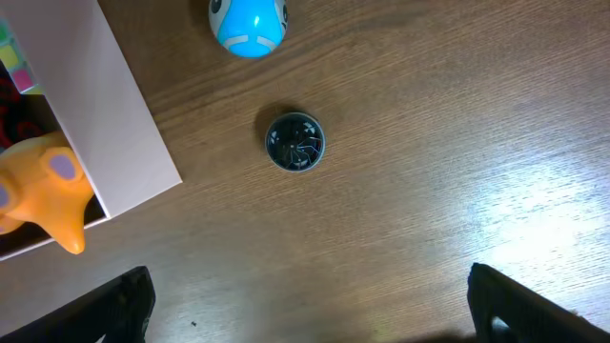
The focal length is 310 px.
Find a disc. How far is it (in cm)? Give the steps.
Location: (294, 141)
Endpoints: (294, 111), (294, 171)
Size in pixels = 171 − 111 = 60 px
Real size ≈ 5.1 cm
Distance = focal length × real size / size in pixels = 310 × 5.1 / 60 = 26.4 cm
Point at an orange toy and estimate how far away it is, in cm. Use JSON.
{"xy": [43, 186], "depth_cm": 22.8}
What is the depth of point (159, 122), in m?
0.305
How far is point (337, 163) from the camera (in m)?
0.292
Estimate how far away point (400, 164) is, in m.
0.284
